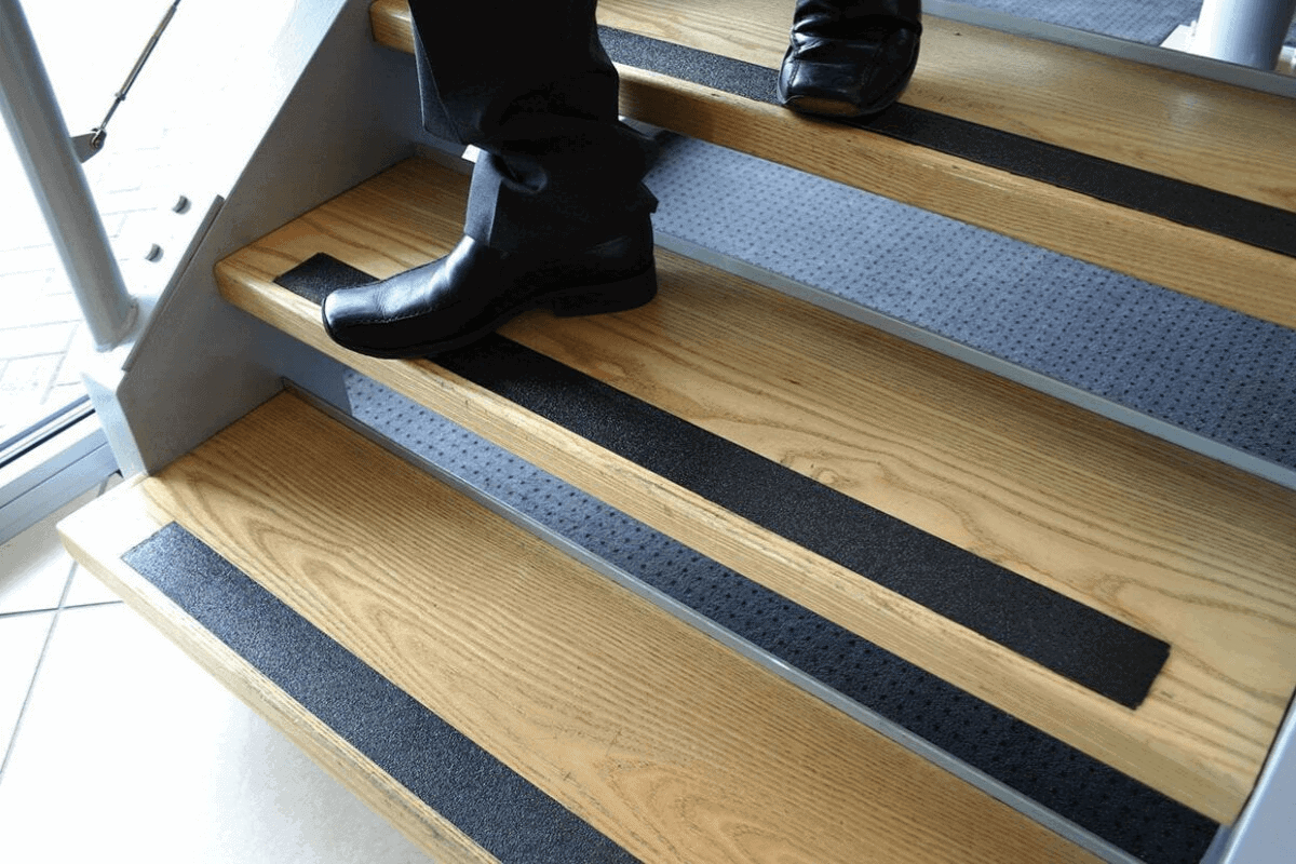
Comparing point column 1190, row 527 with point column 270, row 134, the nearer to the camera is point column 1190, row 527.
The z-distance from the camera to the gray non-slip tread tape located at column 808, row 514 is 142 centimetres.
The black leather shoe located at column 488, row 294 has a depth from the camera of 158 centimetres.
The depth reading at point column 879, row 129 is 151 centimetres.
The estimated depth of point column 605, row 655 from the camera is 158 centimetres.
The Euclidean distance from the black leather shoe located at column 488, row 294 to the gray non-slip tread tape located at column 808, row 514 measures 35 centimetres.
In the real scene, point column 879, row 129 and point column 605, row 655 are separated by 50 centimetres, point to point.
